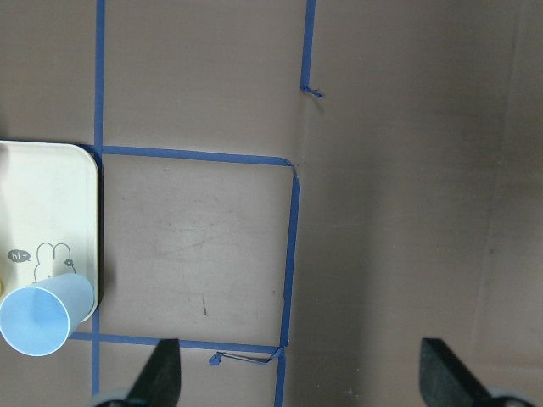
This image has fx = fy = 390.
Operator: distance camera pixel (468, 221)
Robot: 0.474 m
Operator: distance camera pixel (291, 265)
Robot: 0.485 m
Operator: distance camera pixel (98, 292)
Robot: 0.494 m
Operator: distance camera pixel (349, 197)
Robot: 0.472 m
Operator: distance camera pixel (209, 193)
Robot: 0.475 m
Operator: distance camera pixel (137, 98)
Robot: 0.461 m
